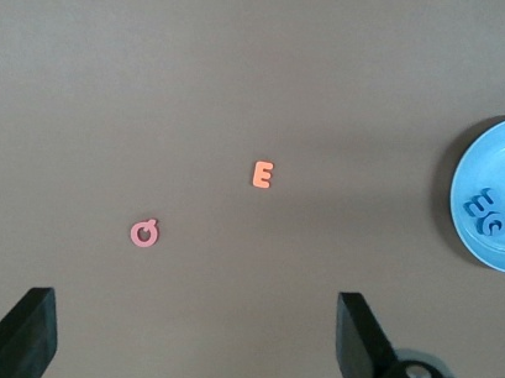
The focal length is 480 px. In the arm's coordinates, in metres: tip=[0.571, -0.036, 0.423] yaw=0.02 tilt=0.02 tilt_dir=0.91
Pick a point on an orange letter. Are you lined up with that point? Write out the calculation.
Orange letter: at (263, 168)
Where the gripper would land: (214, 160)
Offset right in the image: about 0.059 m
Offset up in the image: about -0.011 m
Image right, in the arm's axes = (cos(yaw), sin(yaw)) = (cos(0.02), sin(0.02)) = (1.000, 0.020)
Image up, in the arm's axes = (-sin(yaw), cos(yaw)) = (-0.020, 1.000)
Move = offset right * image right + offset up * image up = 0.059 * (1.000, 0.020) + (-0.011) * (-0.020, 1.000) = (0.059, -0.010) m
Goal = tip + move = (0.571, -0.036) + (0.059, -0.010) = (0.630, -0.046) m
Length of the move = sqrt(0.059^2 + (-0.010)^2) = 0.060 m
Lined up (within 0.02 m)? 0.060 >= 0.02, so no
